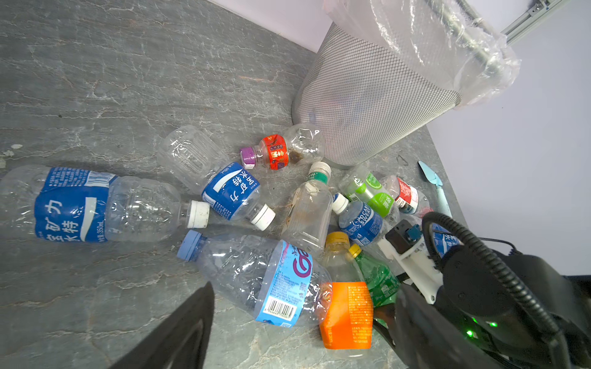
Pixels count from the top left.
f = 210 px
Give three numbers, x, y, z, in millimetres: the position of the light blue label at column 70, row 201 relative to the camera, with axes x right, y down, z forward. (-204, 17, 185)
Determine the 3D coordinates of the light blue trowel in the camera frame, defined as x right, y down, z forward, and express them in millimetres. (386, -15, 605)
Express the location of the blue-labelled bottle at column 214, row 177 relative to the camera as a 3D vector in millimetres, with the axes being x right, y down, z forward. (-107, -5, 261)
